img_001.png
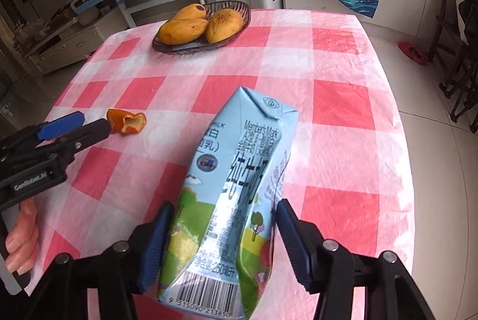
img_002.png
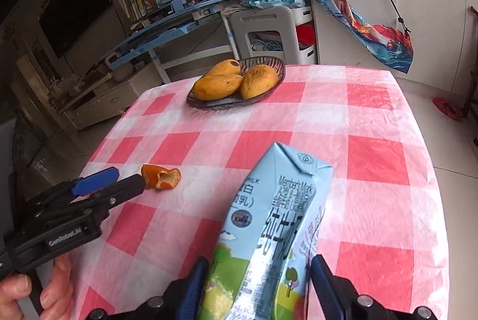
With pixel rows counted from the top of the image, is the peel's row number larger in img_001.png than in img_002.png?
No
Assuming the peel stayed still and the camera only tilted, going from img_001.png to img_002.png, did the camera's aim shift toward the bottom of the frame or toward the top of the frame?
Toward the top of the frame
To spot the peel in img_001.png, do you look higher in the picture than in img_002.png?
Yes
